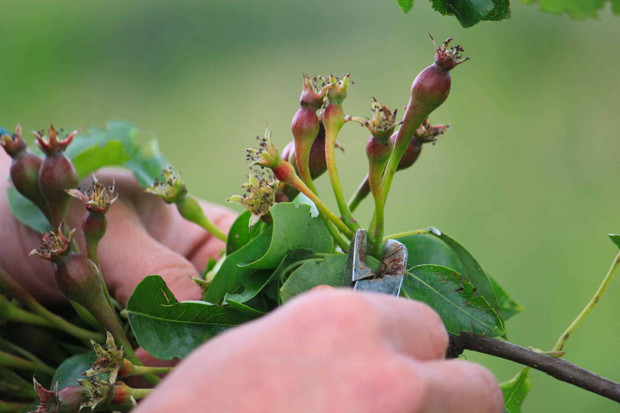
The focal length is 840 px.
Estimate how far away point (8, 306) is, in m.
0.278
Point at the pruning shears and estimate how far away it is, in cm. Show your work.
Position in the image: (385, 268)
Edge pixels: (346, 261), (404, 272)
Apparent span = √((404 - 346)² + (272 - 261)²) = 59 px
Actual span ≈ 1.6 cm
Depth = focal length × actual span / apparent span = 840 × 1.6 / 59 = 22.8 cm
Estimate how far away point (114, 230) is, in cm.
31.1
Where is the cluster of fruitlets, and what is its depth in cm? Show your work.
Position in the image: (379, 147)
Edge pixels: (253, 214), (465, 59)
Apparent span = √((465 - 253)² + (214 - 59)²) = 263 px
Actual span ≈ 7.7 cm
Depth = focal length × actual span / apparent span = 840 × 7.7 / 263 = 24.6 cm
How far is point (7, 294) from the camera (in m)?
0.282
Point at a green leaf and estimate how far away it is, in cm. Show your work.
Position in the image: (175, 320)
Edge pixels: (127, 312), (254, 317)
Apparent span = √((254 - 127)² + (317 - 312)²) = 127 px
Actual span ≈ 3.9 cm
Depth = focal length × actual span / apparent span = 840 × 3.9 / 127 = 25.8 cm
